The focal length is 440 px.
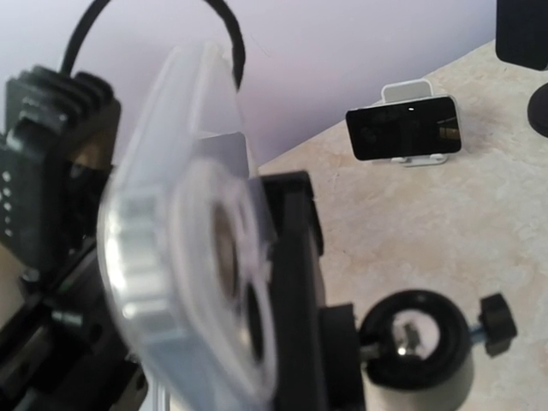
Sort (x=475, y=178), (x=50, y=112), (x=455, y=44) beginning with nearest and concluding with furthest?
(x=50, y=112), (x=475, y=178), (x=455, y=44)

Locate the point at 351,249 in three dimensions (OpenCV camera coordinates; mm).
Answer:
(95, 51, 505)

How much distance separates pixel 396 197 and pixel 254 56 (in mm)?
314

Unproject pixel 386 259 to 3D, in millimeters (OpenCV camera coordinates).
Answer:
(128, 58, 470)

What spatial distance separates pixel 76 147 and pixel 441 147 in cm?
47.2

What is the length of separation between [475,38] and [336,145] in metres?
0.325

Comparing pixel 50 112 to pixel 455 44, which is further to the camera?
pixel 455 44

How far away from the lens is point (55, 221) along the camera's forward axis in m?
0.120

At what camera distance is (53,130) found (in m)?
0.095

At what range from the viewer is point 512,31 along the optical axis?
375 millimetres

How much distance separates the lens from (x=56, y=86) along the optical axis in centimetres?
10.0

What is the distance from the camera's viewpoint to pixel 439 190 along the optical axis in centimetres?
49.7

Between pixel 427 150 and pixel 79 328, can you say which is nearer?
pixel 79 328

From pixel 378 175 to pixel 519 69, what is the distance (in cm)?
26.9

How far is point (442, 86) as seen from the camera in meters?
0.630

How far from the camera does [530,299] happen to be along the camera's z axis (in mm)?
355

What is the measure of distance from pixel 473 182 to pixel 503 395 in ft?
0.816

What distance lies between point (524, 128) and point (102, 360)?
1.733ft

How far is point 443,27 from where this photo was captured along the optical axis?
0.671 metres

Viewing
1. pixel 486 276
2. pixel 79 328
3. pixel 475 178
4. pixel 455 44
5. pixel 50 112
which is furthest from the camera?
pixel 455 44

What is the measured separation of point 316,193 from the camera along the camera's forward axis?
1.986ft

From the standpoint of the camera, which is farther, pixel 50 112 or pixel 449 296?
pixel 449 296

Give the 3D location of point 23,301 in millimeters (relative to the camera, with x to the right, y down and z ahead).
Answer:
(-94, 37, 151)
